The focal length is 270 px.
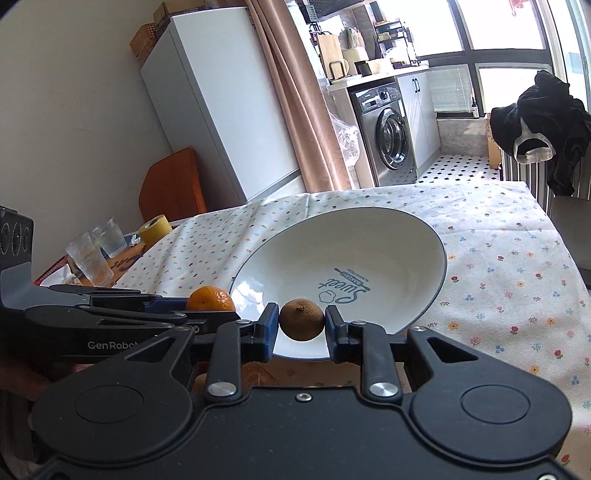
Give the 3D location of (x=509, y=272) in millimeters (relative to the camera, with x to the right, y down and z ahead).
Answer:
(195, 27, 206)

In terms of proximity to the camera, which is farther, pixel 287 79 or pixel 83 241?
pixel 287 79

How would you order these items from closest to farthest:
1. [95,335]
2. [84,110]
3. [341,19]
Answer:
[95,335] < [84,110] < [341,19]

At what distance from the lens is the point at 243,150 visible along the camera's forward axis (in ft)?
3.48

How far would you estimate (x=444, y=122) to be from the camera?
7.336ft

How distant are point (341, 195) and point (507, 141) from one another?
2.693ft

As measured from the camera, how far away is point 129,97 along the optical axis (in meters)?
1.09

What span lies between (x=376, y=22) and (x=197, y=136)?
7.508 ft

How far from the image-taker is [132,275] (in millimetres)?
474

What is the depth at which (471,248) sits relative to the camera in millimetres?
252

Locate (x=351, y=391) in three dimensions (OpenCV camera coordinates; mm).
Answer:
(11, 34, 57)

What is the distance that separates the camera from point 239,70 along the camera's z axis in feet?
3.16

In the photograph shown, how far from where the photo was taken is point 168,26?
734 mm

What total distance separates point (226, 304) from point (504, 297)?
0.758ft

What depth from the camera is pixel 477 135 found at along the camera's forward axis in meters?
2.09

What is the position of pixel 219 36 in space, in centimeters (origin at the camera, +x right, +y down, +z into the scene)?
(-34.5, -85.4, 85.6)

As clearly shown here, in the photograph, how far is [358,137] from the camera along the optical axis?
4.944 ft

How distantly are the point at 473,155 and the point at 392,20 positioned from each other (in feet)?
5.08

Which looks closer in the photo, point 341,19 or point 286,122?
point 286,122

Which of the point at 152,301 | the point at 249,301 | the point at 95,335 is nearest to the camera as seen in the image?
the point at 95,335

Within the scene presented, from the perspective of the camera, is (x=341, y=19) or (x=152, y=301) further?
(x=341, y=19)

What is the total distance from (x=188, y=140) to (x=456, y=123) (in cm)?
234.7

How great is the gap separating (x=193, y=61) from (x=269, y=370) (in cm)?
107.7
